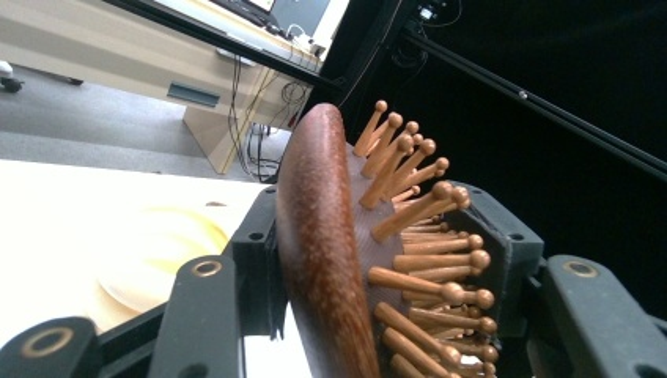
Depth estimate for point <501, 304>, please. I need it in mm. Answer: Somewhere near 79 mm.
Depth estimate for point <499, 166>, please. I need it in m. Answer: Roughly 1.191 m.
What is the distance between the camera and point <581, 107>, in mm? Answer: Maybe 1016 mm.
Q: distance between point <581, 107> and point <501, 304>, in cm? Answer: Straight line: 120.1 cm.
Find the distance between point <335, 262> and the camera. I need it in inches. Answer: 2.5 in, roughly.
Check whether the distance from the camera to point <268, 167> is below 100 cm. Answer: no
